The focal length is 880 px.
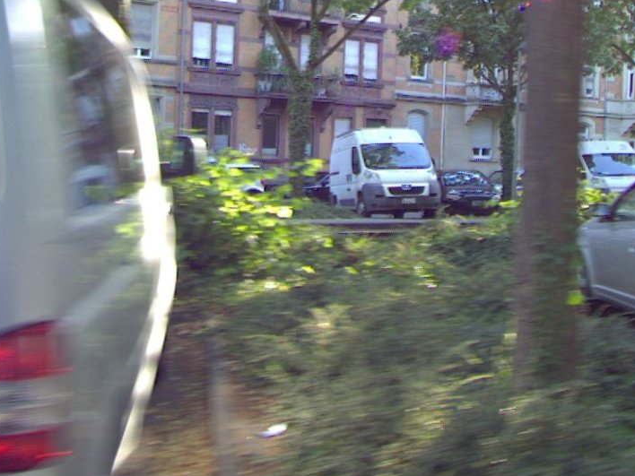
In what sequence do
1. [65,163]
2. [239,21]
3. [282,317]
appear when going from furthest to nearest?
[239,21] > [282,317] > [65,163]

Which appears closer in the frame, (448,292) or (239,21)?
(448,292)

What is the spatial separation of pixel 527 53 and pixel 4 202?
2779 mm

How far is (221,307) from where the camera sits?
679cm

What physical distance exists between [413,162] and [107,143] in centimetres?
2053

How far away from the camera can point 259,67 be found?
38002mm

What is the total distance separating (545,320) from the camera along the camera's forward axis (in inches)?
156

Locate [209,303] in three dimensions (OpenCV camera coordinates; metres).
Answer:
(-0.81, 0.46, 6.52)

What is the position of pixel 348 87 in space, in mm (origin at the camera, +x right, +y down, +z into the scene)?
(1396, -6793, 41488)

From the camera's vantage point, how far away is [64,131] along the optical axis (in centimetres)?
198

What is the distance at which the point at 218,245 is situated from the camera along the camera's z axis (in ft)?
25.5

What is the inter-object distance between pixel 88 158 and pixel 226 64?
118ft

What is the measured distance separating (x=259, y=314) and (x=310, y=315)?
76 cm

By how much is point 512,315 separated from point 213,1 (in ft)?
114

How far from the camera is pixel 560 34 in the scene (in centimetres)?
387

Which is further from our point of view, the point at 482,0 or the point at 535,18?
the point at 482,0

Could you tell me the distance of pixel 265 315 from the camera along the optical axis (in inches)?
238

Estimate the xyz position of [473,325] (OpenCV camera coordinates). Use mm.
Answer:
(875, 476, 5220)

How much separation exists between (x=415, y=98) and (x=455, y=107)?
2.62m

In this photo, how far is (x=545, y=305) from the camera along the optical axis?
396 centimetres

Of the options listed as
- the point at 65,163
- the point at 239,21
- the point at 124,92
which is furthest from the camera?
the point at 239,21

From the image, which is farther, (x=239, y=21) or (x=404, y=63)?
(x=404, y=63)

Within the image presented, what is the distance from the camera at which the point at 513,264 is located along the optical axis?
13.1 ft
